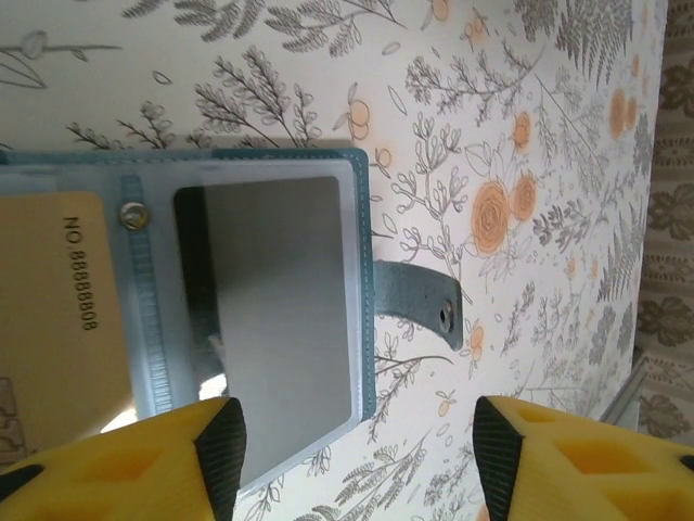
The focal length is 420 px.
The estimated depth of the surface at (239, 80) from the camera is 0.118 m.
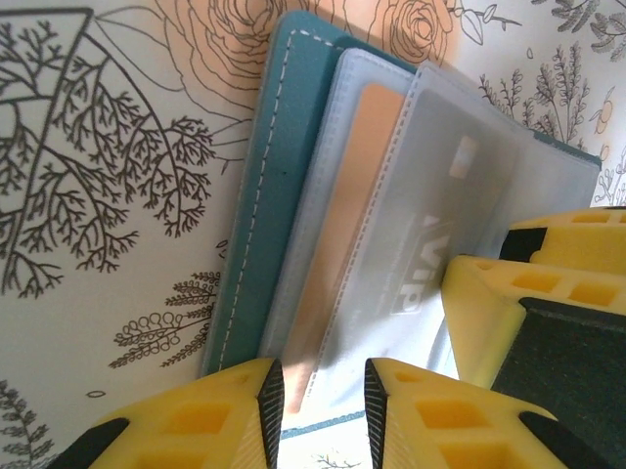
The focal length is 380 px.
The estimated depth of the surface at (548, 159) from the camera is 0.134 m.
